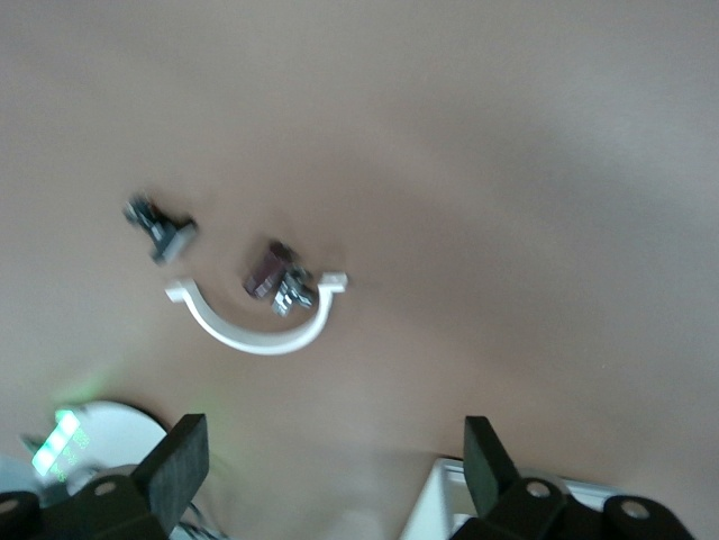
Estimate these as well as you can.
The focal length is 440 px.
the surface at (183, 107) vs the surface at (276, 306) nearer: The surface at (183, 107)
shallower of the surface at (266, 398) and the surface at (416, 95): The surface at (416, 95)
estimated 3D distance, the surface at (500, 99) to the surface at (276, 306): 30.4 cm
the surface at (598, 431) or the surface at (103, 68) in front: The surface at (103, 68)
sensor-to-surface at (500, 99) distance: 37.0 cm
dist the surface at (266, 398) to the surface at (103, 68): 41.7 cm
